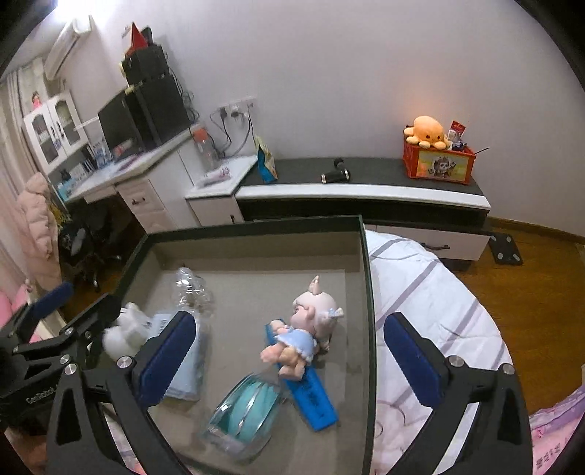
Could you check if pixel [278, 193] is closer to the camera than 150 cm? Yes or no?
yes
Could you check if the white striped cover near [431, 300] is closer to the camera than 30 cm? Yes or no?
yes
Could you check if the pink-haired doll near [307, 328] is closer to the camera than 8 cm? Yes or no?
no
Could you check if the blue flat bar near [310, 395] is closer to the camera than 6 cm? Yes or no?
no
Could you check if pixel [480, 248] is closer to the camera than 48 cm? Yes or no?
no
